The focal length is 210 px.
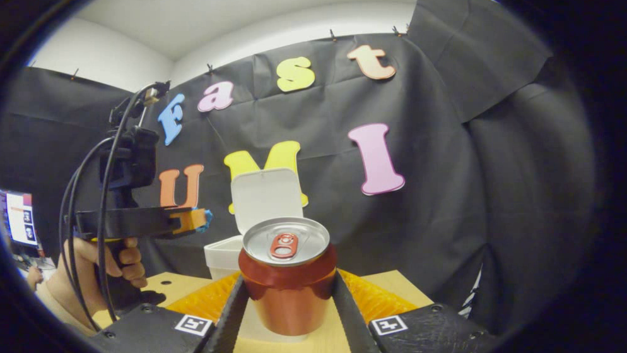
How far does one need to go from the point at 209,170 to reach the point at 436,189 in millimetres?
985

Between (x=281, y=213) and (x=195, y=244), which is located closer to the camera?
(x=281, y=213)

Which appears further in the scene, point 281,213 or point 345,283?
point 281,213

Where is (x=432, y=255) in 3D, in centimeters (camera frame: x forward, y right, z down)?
(63.6, 48.0, 34.0)

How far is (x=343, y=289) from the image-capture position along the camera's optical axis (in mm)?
105

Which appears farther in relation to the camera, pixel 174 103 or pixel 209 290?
pixel 174 103

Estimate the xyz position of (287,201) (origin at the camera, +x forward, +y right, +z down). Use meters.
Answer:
(0.512, -0.067, 0.072)

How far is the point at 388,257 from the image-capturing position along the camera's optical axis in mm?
691

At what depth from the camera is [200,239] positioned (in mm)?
781

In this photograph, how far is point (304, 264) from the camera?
99 mm

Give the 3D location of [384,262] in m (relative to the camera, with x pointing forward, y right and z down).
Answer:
(0.693, 0.289, 0.376)

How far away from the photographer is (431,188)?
67.1cm

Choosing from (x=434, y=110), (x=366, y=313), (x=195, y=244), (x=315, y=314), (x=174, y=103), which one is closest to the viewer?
(x=366, y=313)

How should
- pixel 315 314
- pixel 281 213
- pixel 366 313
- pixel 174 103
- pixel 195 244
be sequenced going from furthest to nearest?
pixel 174 103 > pixel 195 244 > pixel 281 213 > pixel 315 314 > pixel 366 313

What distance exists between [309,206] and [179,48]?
262.7cm

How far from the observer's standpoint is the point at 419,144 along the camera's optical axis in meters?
0.699

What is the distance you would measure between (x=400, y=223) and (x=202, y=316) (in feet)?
2.430

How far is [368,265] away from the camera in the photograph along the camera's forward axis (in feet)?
2.295

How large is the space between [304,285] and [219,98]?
1153 millimetres

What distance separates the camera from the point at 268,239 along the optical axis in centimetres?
11.5

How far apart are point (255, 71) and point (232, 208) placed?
0.861 metres

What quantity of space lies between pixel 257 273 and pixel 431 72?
1.061 m

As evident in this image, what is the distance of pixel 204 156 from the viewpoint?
0.884 metres
